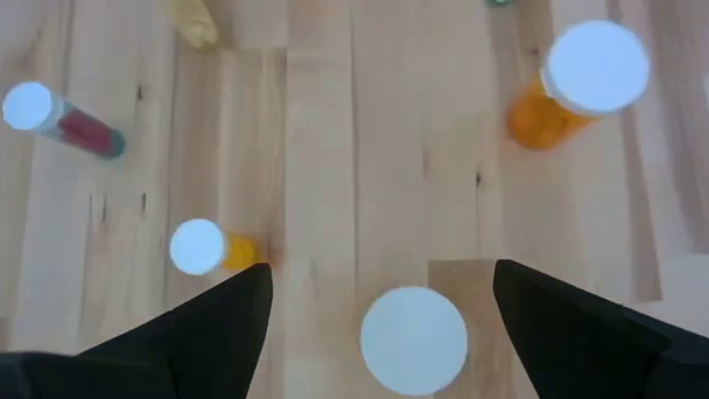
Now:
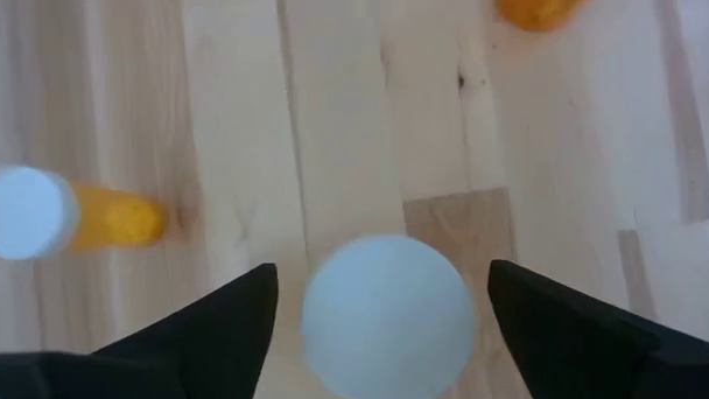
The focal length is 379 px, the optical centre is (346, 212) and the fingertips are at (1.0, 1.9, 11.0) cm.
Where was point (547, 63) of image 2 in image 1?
[542, 172]
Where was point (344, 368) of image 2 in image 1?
[388, 366]
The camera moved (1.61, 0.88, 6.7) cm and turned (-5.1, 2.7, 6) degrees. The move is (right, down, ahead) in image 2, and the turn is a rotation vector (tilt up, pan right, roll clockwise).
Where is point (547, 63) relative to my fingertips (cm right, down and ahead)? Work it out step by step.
Match in image 1: (542, 172)
Lens distortion: small
With the camera's turn undone = (542, 172) rotated by (5.1, -2.7, -6) degrees = (516, 119)
Shift in y = 119 - 63 = 56 px
Pixels from centre = 119 - 212 = -93 px
Depth = (focal length * move down - pixels from centre * move ahead) / shift = (379 * 0.88 - (-93) * 6.7) / 56 = (333.52 - (-623.1)) / 56 = 956.62 / 56 = 17.1 cm
Right of the camera ≈ 9.2 cm
Down from the camera ≈ -6.8 cm
Offset = (right, down, depth) - fingertips = (9.2, -6.8, 17.1) - (1.0, 1.9, 11.0) = (8.2, -8.7, 6.1) cm
Between the fingers? no
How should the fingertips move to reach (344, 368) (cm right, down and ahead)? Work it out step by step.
Match in image 1: (388, 366)
Lens distortion: small
With the camera's turn undone = (388, 366) rotated by (5.1, -2.7, -6) degrees = (383, 323)
Shift in y = 323 - 368 = -45 px
Pixels from centre = 323 - 212 = 111 px
Depth = (focal length * move down - pixels from centre * move ahead) / shift = (379 * 0.88 - 111 * 6.7) / (-45) = (333.52 - 743.7) / (-45) = -410.18 / (-45) = 9.1 cm
Right of the camera = (x - centre x) * depth / focal length = (344 - 346) * 9.1 / 379 = 0.0 cm
Down from the camera = (y - centre y) * depth / focal length = (368 - 212) * 9.1 / 379 = 3.7 cm
Offset = (right, down, depth) - fingertips = (0.0, 3.7, 9.1) - (1.0, 1.9, 11.0) = (-1.0, 1.8, -1.9) cm
Between the fingers? maybe
